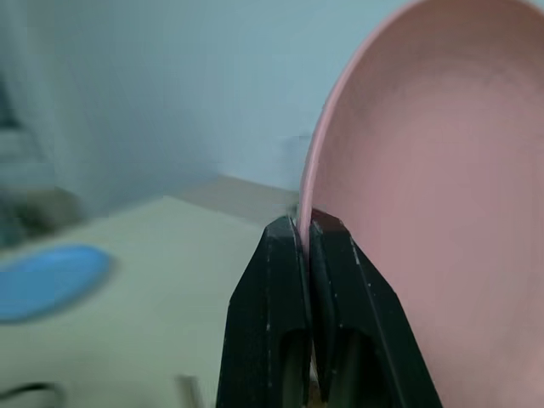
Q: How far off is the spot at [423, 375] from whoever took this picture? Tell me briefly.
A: Depth: 5.6 cm.
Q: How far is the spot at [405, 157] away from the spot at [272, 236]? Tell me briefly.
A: 7.4 cm or so.
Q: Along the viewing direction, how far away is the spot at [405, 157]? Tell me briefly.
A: About 12.4 cm from the camera.
